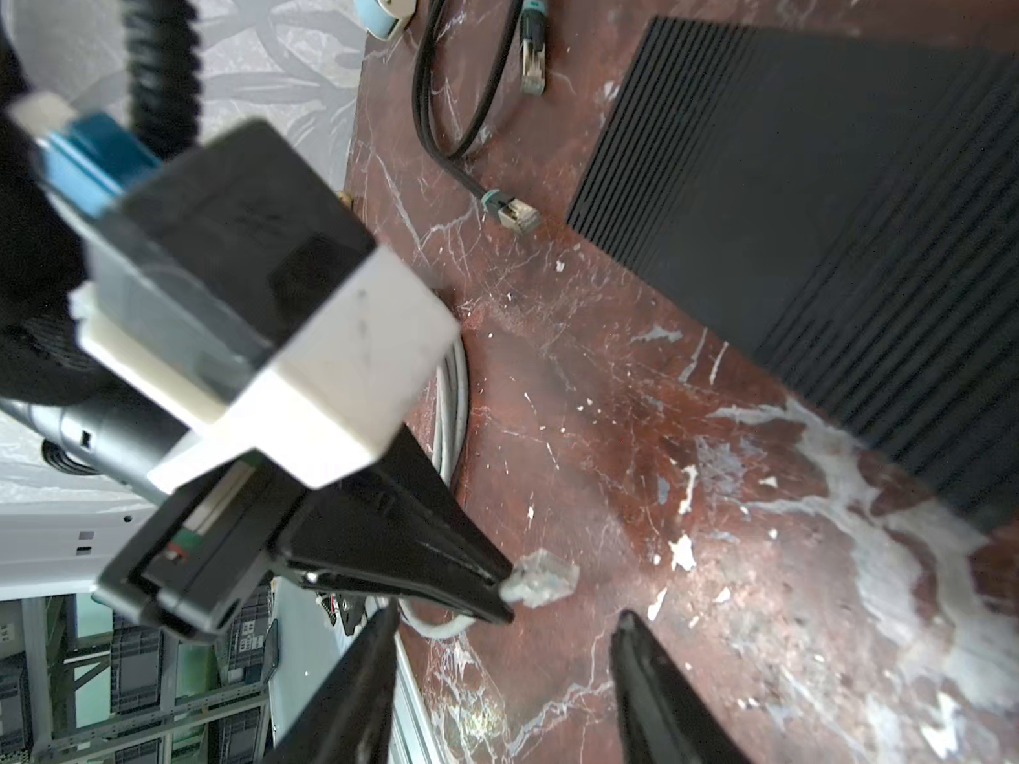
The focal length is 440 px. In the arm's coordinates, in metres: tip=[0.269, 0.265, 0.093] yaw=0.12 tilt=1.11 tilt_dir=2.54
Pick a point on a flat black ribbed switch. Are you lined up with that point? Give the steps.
Flat black ribbed switch: pixel (867, 257)
Going straight down, the gripper lands at: (713, 571)
Offset right in the image ≈ 0.056 m
Offset up in the image ≈ 0.072 m
Image right, in the arm's axes = (cos(yaw), sin(yaw)) = (cos(0.12), sin(0.12)) = (0.993, 0.120)
Image up, in the arm's axes = (-sin(yaw), cos(yaw)) = (-0.120, 0.993)
Move = offset right × image right + offset up × image up = 0.056 × (0.993, 0.120) + 0.072 × (-0.120, 0.993) = (0.047, 0.078) m
Target = tip + move = (0.269, 0.265) + (0.047, 0.078) = (0.316, 0.343) m
Length of the move = √(0.047² + 0.078²) = 0.091 m
Lined up (within 0.02 m)? 0.091 ≥ 0.02, so no
